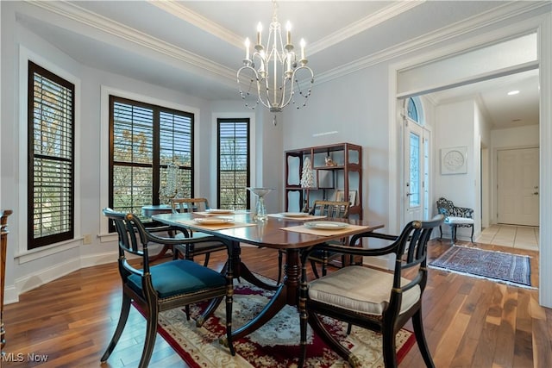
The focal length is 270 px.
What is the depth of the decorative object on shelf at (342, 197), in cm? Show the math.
Endpoints: (334, 198), (356, 198)
True span ≈ 28.7 cm
Span in pixels = 356 - 334 = 22 px
Depth = focal length · true span / span in pixels = 270 · 28.7 / 22 = 352.2 cm
